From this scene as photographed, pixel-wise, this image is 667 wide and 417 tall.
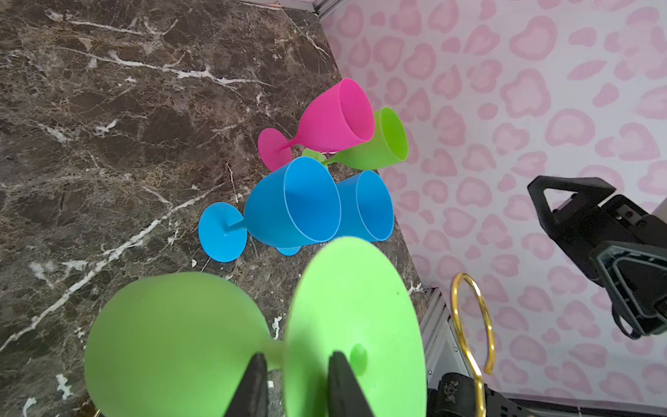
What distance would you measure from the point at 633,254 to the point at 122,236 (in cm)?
43.8

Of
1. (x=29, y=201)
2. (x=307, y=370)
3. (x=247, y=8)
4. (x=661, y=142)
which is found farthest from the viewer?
(x=661, y=142)

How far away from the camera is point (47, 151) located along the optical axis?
290 mm

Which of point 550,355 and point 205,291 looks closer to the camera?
point 205,291

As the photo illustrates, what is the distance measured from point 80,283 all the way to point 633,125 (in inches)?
33.33

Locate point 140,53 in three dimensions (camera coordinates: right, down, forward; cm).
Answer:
(-24.8, -18.6, 38.4)

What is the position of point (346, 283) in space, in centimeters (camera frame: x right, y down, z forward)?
(0.3, 2.3, 11.5)

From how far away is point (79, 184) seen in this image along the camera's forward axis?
1.007 feet

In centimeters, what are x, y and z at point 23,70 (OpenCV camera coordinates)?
(-30.8, -12.8, 28.5)

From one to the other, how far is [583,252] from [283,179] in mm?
285

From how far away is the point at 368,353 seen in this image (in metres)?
0.119

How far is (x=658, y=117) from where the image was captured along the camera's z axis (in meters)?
0.608

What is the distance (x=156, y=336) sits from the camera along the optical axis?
0.151m

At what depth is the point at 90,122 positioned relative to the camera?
1.064 ft

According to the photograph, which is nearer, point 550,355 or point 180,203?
point 180,203

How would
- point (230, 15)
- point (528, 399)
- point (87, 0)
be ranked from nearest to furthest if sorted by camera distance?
point (87, 0) → point (230, 15) → point (528, 399)

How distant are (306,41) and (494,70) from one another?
1.267ft

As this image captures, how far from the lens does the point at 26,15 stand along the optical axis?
11.59 inches

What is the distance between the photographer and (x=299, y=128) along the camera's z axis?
466 mm

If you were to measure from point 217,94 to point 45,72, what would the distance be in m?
0.209

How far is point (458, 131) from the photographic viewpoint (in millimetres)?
761

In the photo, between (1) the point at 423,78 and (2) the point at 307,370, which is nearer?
(2) the point at 307,370

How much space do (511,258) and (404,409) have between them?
2.523 ft
